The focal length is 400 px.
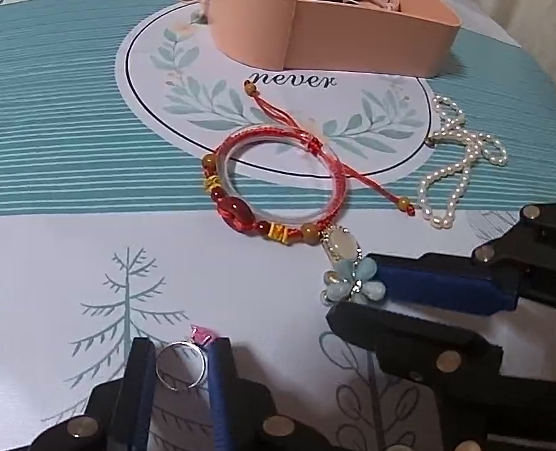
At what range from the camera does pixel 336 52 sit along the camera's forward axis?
0.227m

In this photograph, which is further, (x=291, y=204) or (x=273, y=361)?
(x=291, y=204)

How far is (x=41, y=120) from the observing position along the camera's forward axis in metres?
0.178

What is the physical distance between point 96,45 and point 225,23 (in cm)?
8.6

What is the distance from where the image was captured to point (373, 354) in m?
0.141

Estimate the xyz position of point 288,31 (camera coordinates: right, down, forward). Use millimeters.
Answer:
(10, -108, 208)

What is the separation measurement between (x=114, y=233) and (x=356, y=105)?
0.503 ft

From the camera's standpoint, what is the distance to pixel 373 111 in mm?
227

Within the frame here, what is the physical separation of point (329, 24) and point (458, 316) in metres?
0.165

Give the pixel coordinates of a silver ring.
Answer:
[180,364]

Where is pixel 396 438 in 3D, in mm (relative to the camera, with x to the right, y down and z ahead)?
(46, 73, 125)

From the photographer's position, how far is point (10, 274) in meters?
0.129

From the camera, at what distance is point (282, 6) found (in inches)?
7.67

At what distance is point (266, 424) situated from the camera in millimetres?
78

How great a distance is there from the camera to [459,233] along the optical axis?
0.187 metres

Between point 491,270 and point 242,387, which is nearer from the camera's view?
point 242,387

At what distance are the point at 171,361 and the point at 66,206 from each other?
0.264 feet
